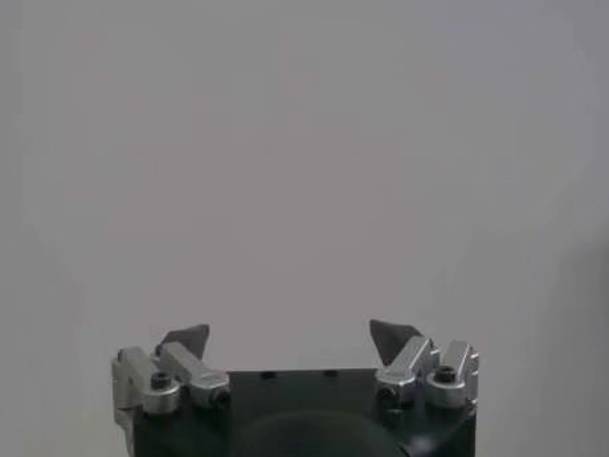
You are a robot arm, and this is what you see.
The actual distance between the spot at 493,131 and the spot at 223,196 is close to 0.39 m.
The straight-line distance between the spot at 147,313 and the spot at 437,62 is 0.53 m.
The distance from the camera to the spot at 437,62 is 0.66 m.
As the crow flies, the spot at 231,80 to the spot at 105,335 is 0.37 m.
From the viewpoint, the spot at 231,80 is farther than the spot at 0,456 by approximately 0.14 m.
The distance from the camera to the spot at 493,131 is 0.64 m.
